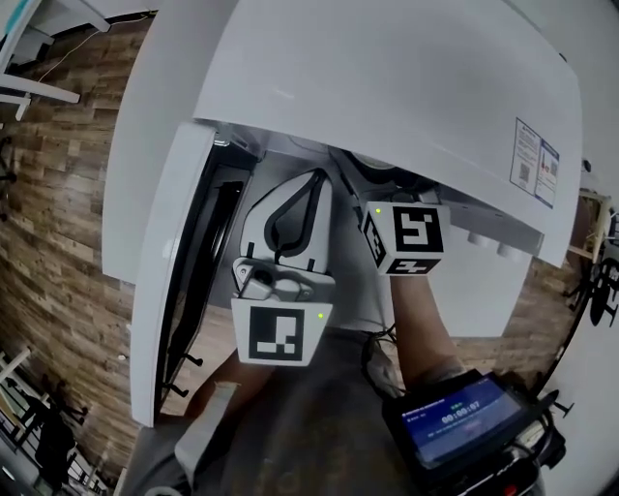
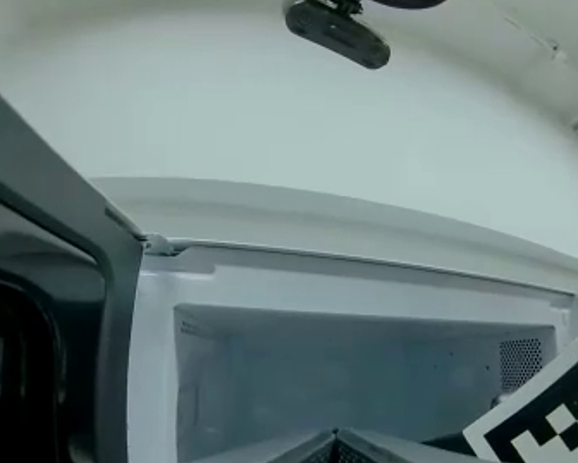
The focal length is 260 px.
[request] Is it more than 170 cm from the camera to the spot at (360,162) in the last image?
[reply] no
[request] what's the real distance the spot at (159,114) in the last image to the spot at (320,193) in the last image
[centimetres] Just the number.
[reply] 65.8
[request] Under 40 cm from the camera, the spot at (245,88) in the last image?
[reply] no
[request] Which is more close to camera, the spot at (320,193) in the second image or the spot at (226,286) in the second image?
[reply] spot at (226,286) in the second image
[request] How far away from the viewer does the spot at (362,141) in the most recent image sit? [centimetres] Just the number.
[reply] 96.0
